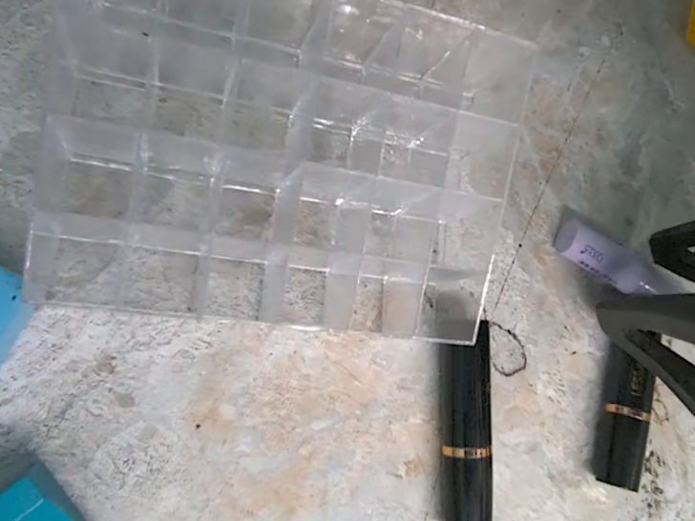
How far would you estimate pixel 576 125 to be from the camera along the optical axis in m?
0.301

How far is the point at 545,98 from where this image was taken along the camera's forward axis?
0.298 meters

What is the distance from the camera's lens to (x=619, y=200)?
0.304 meters

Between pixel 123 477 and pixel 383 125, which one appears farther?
pixel 383 125

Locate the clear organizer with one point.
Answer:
(268,148)

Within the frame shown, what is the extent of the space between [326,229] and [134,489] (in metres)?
0.108

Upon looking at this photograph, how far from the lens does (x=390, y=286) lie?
26.6 centimetres

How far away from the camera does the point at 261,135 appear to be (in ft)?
0.848

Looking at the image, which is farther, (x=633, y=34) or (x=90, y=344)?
(x=633, y=34)

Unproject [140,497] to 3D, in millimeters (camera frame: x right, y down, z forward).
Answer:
(-68, 74, 236)

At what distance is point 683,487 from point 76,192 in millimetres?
291

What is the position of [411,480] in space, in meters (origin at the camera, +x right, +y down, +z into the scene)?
(0.028, 0.082, 0.263)

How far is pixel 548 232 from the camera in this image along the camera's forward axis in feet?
0.955

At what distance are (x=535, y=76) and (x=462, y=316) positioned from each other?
116mm

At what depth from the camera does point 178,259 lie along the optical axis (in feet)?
0.807

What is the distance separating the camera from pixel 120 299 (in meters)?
0.238

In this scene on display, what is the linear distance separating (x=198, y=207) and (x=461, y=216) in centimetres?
11.0

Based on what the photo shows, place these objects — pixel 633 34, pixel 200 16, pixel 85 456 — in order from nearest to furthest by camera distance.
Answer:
1. pixel 85 456
2. pixel 200 16
3. pixel 633 34
